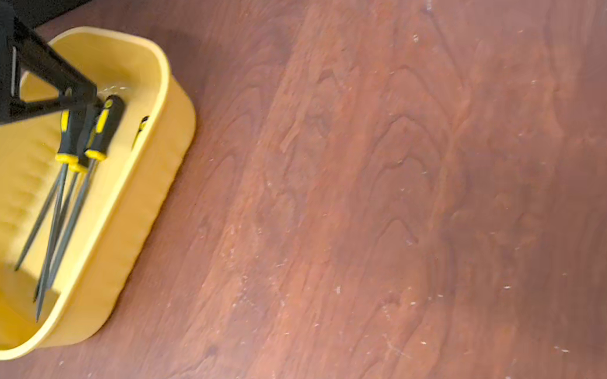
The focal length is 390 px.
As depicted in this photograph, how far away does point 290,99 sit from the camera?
1.076 feet

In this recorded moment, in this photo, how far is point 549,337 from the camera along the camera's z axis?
225 mm

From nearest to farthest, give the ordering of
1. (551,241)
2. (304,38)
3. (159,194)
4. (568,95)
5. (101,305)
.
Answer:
(551,241) → (568,95) → (101,305) → (159,194) → (304,38)

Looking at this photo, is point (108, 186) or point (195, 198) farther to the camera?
point (108, 186)

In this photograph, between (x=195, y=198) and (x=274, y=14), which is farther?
(x=274, y=14)

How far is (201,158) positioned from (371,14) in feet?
0.595

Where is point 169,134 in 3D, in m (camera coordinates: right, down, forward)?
(-0.106, -0.040, 0.307)

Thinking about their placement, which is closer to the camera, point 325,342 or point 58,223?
point 325,342

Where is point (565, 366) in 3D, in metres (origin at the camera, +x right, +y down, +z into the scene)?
(0.144, 0.091, 0.219)

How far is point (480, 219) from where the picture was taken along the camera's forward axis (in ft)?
0.839

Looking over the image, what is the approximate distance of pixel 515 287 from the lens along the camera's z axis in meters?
0.238

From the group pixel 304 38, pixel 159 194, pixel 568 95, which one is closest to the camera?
pixel 568 95

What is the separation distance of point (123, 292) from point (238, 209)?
11.7cm

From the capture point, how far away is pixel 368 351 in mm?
249

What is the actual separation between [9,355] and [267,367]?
6.80 inches

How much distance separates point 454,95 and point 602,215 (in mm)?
115

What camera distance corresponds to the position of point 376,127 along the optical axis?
298mm

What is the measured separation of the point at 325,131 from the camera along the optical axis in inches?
12.17

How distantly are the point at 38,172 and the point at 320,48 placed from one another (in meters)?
0.289

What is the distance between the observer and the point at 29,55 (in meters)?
0.270

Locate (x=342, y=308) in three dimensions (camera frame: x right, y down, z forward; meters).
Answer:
(0.025, 0.074, 0.262)

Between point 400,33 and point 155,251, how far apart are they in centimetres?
25.7

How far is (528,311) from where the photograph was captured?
0.762ft
